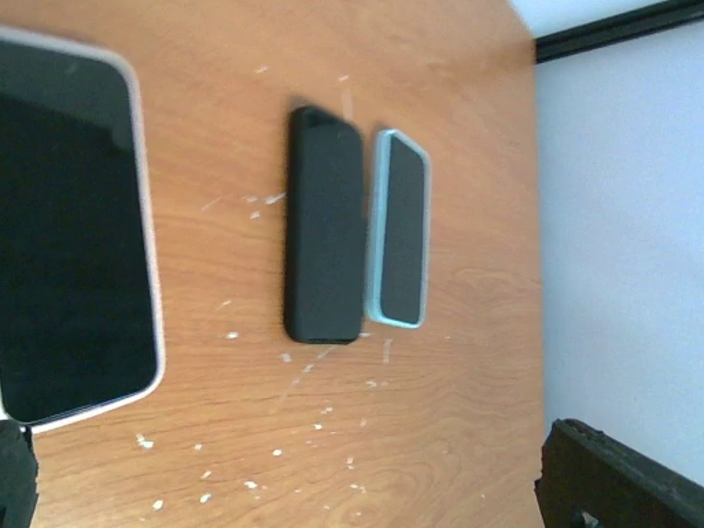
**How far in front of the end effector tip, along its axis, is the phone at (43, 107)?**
Approx. 14.1 centimetres.

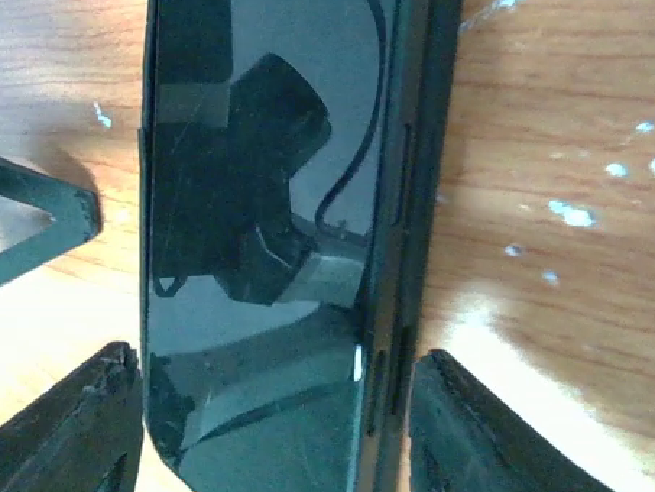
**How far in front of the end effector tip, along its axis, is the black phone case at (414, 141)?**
Approx. 2.3 centimetres.

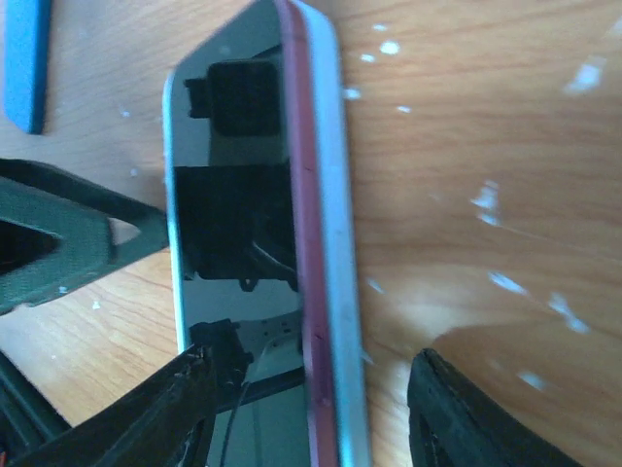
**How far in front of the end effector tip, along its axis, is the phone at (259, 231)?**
Approx. 2.8 centimetres.

